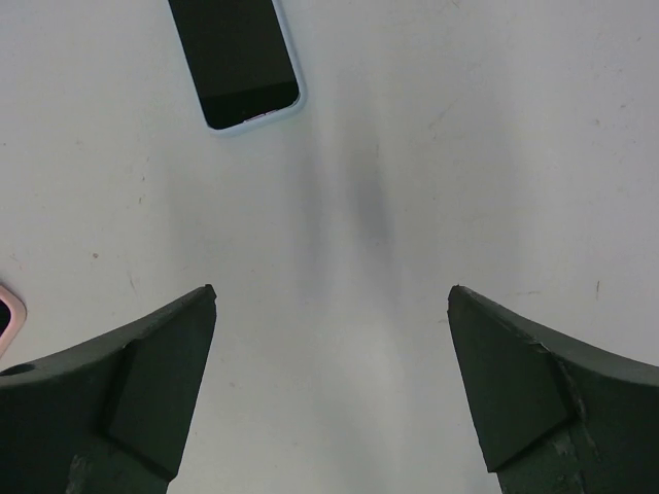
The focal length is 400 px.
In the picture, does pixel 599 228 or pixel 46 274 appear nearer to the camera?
pixel 599 228

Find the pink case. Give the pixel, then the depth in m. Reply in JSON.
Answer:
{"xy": [6, 309], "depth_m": 0.312}

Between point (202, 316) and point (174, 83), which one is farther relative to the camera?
point (174, 83)

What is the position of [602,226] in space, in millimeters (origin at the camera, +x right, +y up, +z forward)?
(178, 15, 263)

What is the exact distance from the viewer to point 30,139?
1.005 ft

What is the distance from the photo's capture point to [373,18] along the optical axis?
0.885 ft

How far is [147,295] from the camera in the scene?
303 millimetres

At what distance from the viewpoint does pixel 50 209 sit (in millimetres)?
308

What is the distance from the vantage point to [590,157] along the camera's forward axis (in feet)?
0.857

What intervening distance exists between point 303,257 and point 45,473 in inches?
8.86

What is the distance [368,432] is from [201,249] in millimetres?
181

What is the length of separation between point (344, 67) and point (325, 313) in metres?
0.171

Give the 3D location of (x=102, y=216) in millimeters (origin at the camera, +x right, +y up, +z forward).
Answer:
(-176, 25, 303)

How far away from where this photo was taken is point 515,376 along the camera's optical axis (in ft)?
0.313

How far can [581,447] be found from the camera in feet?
0.232

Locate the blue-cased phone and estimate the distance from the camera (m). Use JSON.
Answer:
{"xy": [236, 57], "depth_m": 0.276}

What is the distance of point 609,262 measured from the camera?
0.265 meters

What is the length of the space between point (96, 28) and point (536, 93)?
0.316 meters

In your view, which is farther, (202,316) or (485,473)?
(485,473)
